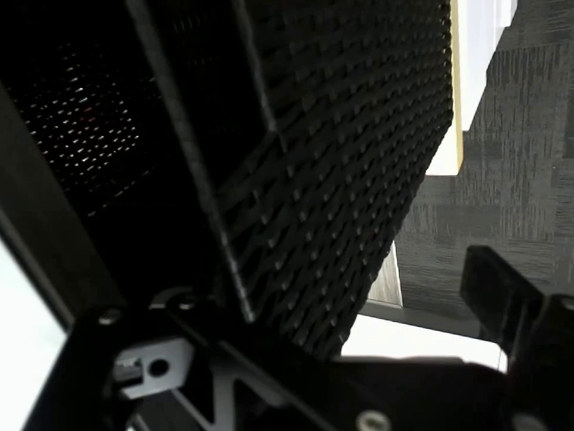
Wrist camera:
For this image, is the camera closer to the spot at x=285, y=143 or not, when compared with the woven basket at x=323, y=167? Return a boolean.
True
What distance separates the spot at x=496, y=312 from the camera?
14.3 cm
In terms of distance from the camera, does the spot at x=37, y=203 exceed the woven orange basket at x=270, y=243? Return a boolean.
No woven orange basket in view
